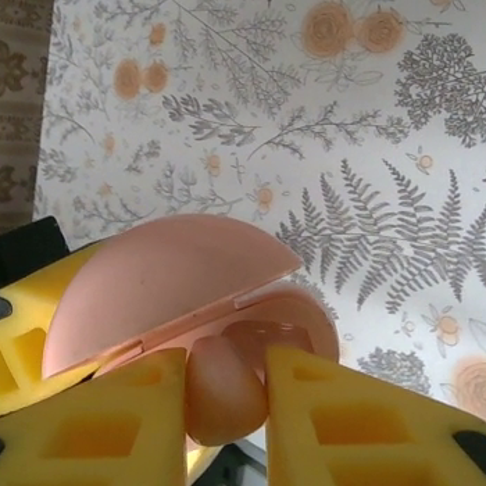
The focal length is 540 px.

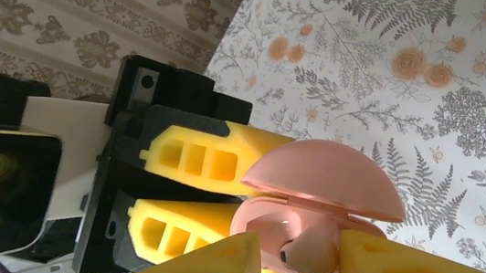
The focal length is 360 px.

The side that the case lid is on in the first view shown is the left.
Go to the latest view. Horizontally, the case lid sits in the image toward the right.
